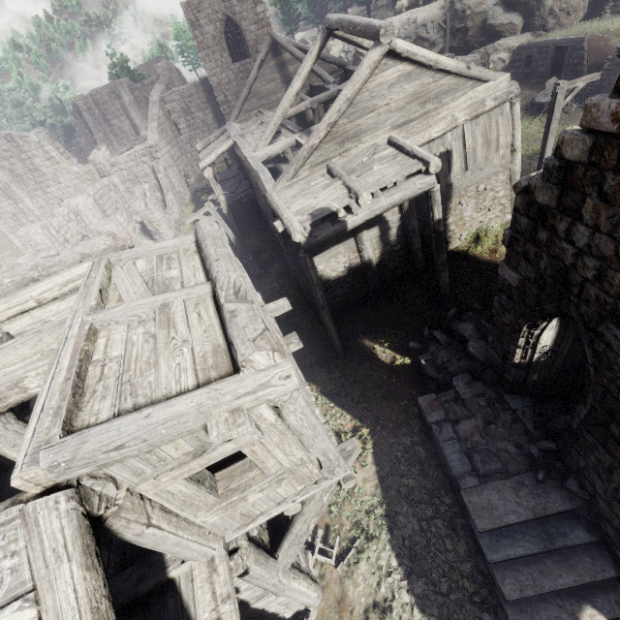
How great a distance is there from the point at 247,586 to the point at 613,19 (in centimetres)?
3537

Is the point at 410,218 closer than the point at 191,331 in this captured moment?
No

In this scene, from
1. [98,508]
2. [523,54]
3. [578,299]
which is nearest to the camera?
[98,508]

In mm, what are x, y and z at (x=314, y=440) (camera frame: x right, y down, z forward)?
(58, 1747, 4156)

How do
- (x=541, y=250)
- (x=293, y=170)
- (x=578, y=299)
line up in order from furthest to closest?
(x=293, y=170)
(x=541, y=250)
(x=578, y=299)

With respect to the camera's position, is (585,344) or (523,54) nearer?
(585,344)

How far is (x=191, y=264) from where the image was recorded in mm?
5898

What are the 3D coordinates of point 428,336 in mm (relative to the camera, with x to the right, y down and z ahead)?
(4360, 979, 11391)

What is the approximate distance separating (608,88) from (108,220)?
31.8 m

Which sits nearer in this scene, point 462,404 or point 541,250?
point 541,250

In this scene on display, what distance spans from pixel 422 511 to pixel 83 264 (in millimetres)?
10101

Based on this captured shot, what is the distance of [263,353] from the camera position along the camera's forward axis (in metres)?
3.27

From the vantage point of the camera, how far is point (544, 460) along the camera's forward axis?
290 inches

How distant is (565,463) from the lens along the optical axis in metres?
7.04

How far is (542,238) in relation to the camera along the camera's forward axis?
18.6ft

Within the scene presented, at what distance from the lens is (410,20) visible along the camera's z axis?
30859 mm

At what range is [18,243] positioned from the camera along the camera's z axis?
104 ft

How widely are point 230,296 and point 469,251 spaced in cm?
1236

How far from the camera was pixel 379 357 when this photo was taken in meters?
11.9

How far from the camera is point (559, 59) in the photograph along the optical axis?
22.7 meters

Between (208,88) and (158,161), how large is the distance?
819 cm

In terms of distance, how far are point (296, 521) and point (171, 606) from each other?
2.17m

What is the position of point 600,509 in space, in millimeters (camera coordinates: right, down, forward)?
(5919, 4061, 6324)
